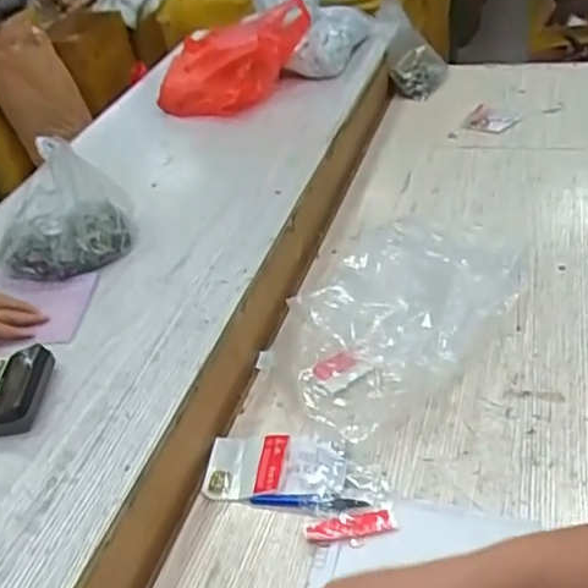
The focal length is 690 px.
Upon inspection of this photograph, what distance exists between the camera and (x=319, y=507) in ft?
2.30

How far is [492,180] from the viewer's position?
3.706 ft

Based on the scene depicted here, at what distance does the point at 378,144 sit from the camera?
3.956 feet

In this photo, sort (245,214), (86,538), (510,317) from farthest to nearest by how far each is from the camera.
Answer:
(245,214)
(510,317)
(86,538)

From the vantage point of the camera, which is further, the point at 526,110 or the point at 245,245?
the point at 526,110

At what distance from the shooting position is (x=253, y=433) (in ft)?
2.66

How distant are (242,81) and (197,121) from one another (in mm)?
118

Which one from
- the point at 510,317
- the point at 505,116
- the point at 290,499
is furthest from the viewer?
the point at 505,116

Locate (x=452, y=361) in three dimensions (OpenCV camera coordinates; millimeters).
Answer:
(186, 79, 807)

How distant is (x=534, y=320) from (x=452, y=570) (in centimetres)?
54.2

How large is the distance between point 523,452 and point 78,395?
1.608 ft

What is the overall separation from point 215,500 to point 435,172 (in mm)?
701

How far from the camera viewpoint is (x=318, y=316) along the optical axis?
81.7 centimetres

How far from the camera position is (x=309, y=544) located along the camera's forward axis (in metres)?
0.68

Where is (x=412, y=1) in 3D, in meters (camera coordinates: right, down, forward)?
(0.462, -1.139, 2.692)

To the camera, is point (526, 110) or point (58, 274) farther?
point (526, 110)

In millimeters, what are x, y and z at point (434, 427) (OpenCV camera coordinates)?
(158, 150, 776)

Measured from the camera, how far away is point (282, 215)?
1019mm

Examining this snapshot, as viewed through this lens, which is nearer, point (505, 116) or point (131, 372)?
point (131, 372)

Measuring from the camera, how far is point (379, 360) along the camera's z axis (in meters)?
0.78

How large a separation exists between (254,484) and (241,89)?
768 mm

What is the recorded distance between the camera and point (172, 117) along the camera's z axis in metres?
1.31

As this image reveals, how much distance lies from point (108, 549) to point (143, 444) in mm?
112
